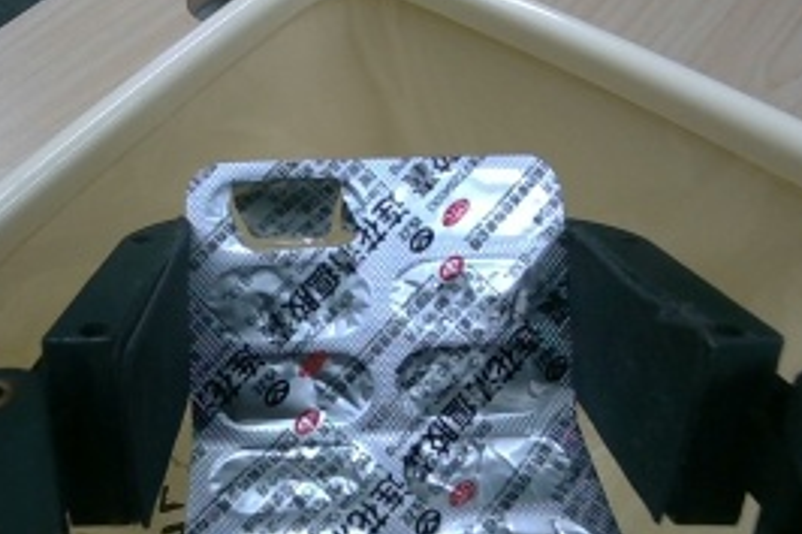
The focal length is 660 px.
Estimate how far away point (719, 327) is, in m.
0.070
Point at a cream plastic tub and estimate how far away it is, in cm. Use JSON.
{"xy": [375, 55], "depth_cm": 18.5}
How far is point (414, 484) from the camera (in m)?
0.088
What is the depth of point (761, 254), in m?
0.153
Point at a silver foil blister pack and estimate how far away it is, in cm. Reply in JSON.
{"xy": [393, 469], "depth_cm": 8.9}
